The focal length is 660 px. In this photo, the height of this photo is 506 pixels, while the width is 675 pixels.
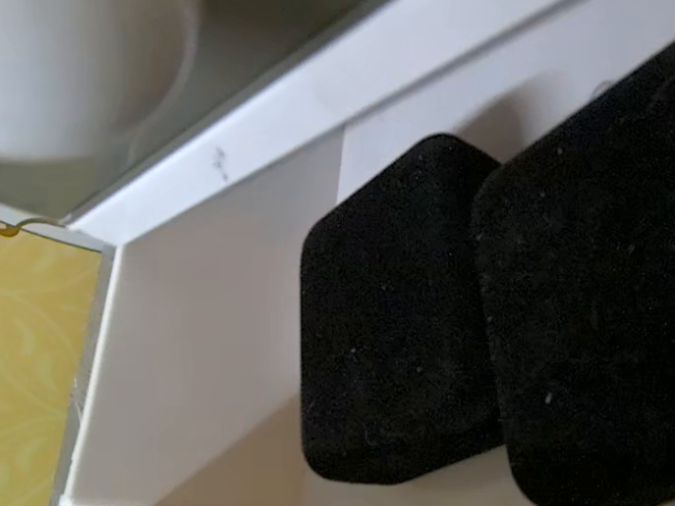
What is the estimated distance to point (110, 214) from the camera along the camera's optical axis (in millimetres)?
155

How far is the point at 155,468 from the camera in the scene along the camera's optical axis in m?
0.17

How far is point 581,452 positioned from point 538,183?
0.04m

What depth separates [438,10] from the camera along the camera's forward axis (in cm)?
8.4

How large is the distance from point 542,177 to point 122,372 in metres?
0.11

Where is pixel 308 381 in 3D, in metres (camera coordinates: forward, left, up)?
(0.155, 0.005, -0.028)

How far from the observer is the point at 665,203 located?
9.5 centimetres

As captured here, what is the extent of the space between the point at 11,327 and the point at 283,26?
65.0cm

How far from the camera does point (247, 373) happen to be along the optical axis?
0.600 feet

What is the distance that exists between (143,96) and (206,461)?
0.13 m

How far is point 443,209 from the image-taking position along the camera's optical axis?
0.14m

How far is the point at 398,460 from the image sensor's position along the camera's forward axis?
133 mm

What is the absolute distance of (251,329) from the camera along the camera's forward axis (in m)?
0.18

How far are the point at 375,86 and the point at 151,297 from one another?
9.4 centimetres

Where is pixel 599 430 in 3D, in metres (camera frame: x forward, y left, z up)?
(0.094, -0.040, -0.025)

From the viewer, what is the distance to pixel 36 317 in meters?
0.69

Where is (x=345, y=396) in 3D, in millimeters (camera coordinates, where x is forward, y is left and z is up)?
(144, -3, -29)
